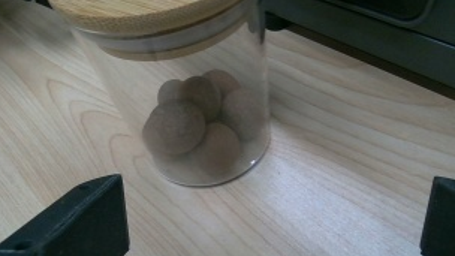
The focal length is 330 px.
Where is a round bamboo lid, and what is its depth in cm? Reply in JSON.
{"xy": [136, 11], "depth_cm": 7.9}
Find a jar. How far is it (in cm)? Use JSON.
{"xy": [171, 39], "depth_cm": 8.6}
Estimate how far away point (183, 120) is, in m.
0.115
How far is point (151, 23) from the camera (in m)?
0.079
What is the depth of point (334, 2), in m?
0.167
